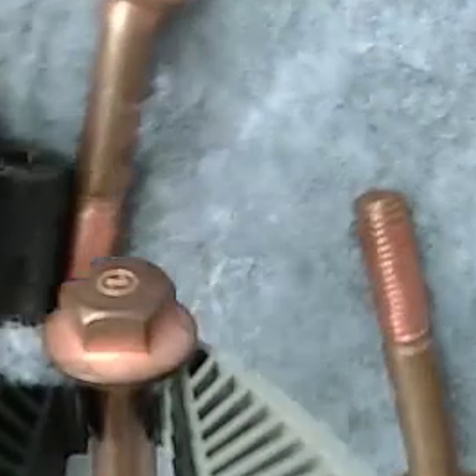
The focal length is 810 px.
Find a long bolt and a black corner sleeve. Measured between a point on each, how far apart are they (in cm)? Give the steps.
Long bolt: pixel (121, 85), depth ≈ 13.0 cm
Black corner sleeve: pixel (11, 229), depth ≈ 13.8 cm
Difference in the image plane ≈ 3.0 cm
Depth difference = 13.8 - 13.0 = 0.8 cm
Straight-line distance = √(difference in the image plane² + depth difference²) = √(3.0² + 0.8²) = 3.1 cm
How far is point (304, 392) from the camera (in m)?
0.165
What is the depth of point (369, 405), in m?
0.165
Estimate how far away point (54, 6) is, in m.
0.137
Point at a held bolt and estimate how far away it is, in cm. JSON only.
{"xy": [121, 320], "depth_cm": 11.0}
